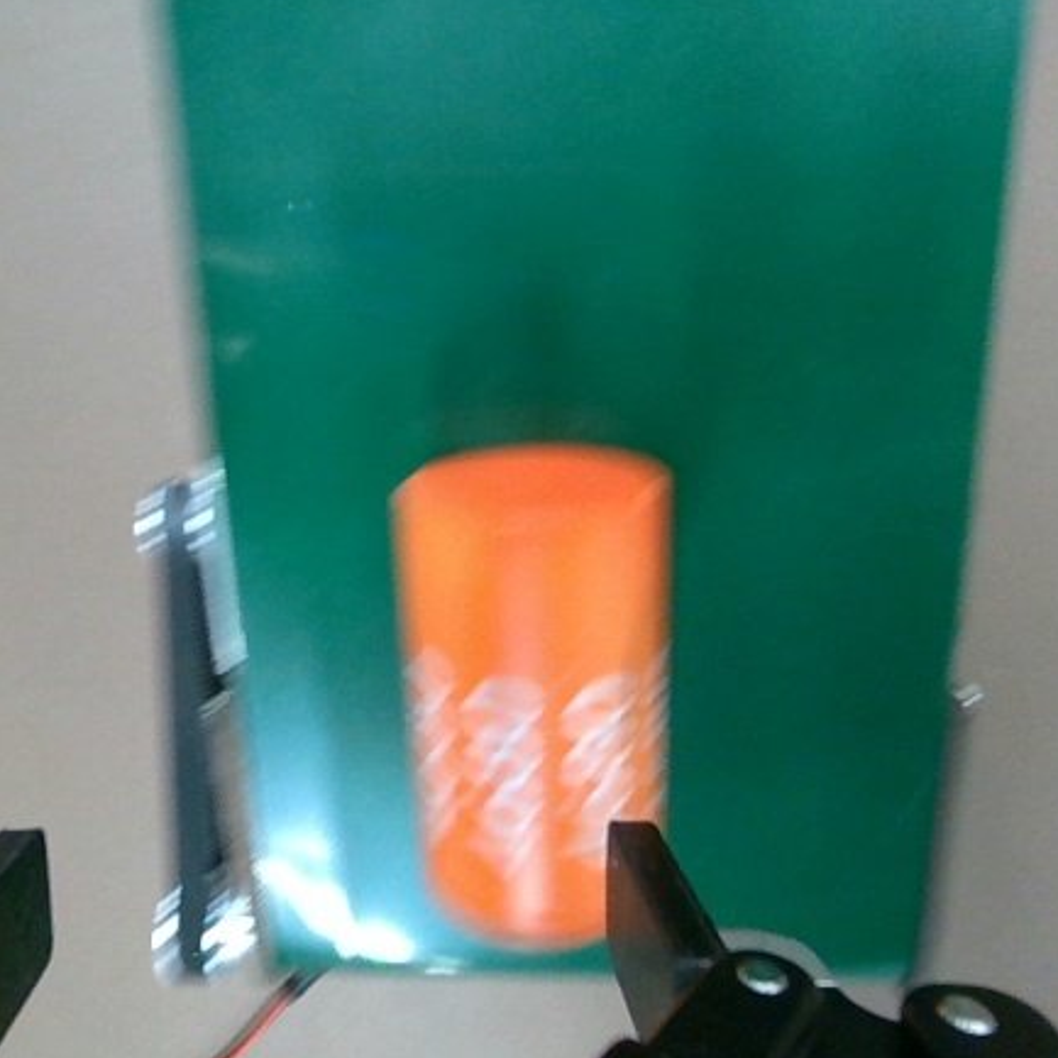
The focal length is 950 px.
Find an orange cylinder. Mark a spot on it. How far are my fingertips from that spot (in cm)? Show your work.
Where the fingertips would meet: pixel (334, 847), depth ≈ 16.4 cm
Orange cylinder: pixel (531, 687), depth ≈ 16.6 cm
Ahead = object depth − fingertip depth = 16.6 − 16.4 = 0.2 cm
Right of the fingertips ≈ 3.4 cm
Down from the fingertips ≈ -2.8 cm
Straight-line distance = √(ahead² + right² + down²) = √(0.2² + 3.4² + (-2.8)²) = 4.4 cm
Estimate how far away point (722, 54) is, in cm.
15.9
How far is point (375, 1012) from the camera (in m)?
0.32
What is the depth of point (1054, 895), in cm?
27.8
